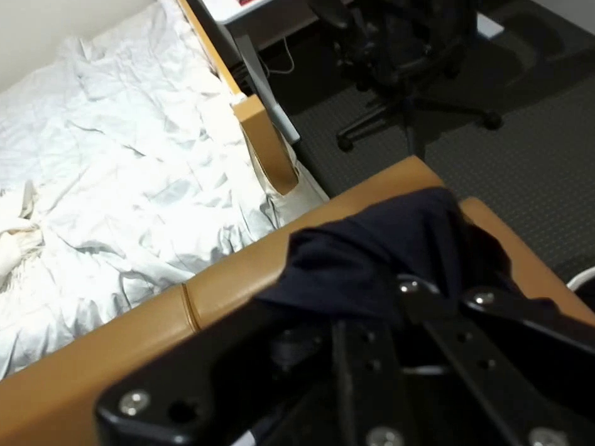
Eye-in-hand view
### Which is nearer to the camera, would you say: the spot at <77, 103> or the spot at <356, 114>?
The spot at <77, 103>.

### How far is the spot at <32, 335> away from the spot at <178, 126>?
80 cm.

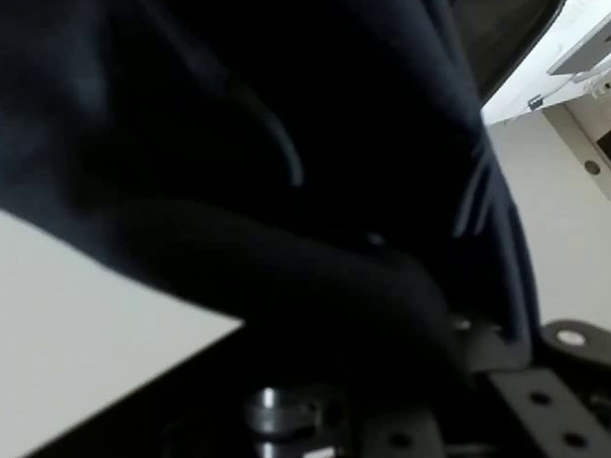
### How far is the spot at <600, 146> away from the spot at <5, 366>?
222 cm.

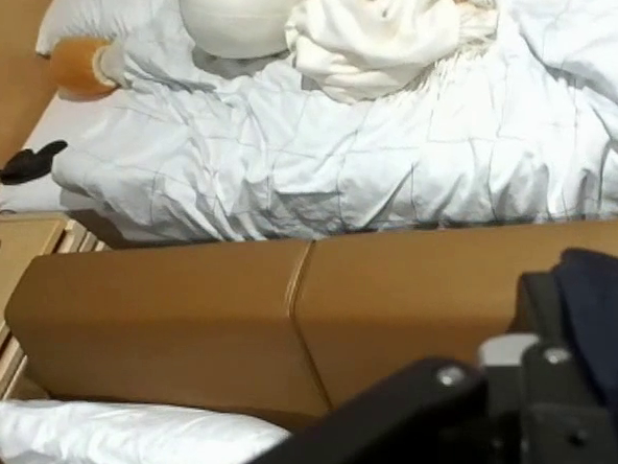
### How far is the spot at <27, 445> away from the spot at <155, 185>?
61 cm.

